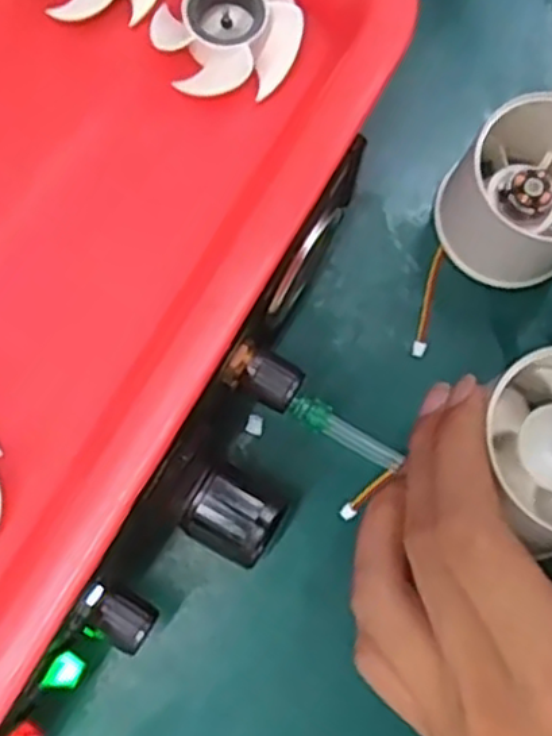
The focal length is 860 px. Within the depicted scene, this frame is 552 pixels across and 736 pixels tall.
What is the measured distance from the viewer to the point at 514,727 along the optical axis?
20.6 cm

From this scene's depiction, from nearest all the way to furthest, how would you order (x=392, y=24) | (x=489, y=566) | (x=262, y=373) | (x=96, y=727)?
(x=489, y=566) < (x=392, y=24) < (x=262, y=373) < (x=96, y=727)

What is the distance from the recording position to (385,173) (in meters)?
0.330

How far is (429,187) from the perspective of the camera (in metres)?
0.327

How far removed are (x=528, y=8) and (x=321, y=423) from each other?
189 mm

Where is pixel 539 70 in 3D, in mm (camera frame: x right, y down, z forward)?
(105, -118, 337)

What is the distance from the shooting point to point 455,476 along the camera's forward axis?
0.214 m

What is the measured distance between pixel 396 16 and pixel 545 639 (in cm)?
17.0

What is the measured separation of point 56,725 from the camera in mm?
298

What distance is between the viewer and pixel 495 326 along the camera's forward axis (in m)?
0.321

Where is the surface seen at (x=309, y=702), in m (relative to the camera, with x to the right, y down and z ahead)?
(0.012, 0.114, 0.301)

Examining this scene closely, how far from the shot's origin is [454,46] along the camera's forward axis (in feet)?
1.124

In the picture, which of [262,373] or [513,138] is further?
[513,138]

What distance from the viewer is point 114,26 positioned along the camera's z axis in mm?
265

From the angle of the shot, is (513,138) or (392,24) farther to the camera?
(513,138)

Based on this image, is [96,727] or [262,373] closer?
[262,373]

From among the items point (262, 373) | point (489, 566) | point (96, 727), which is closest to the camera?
point (489, 566)

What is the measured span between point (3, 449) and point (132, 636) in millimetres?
69

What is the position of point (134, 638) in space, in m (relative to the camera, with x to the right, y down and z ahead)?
(-0.042, 0.081, 0.264)

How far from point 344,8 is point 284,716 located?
0.230 m

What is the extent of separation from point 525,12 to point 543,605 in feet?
0.799

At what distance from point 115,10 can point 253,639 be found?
212mm

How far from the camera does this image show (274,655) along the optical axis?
30.4 centimetres
